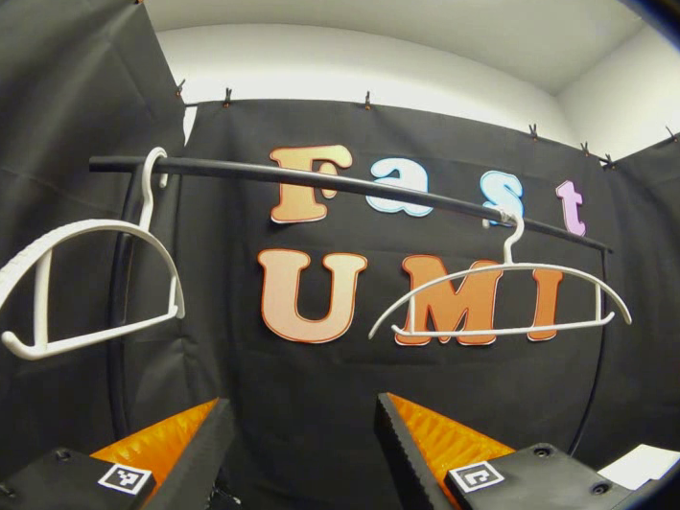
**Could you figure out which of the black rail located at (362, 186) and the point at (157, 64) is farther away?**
The point at (157, 64)

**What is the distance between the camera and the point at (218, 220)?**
102.0 centimetres

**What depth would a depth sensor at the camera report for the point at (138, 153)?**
73.6 centimetres

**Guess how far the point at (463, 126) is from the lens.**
117.2 centimetres

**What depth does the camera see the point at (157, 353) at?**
81.1 centimetres

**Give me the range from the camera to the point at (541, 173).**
112.0 centimetres

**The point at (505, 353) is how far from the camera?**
92.5 centimetres

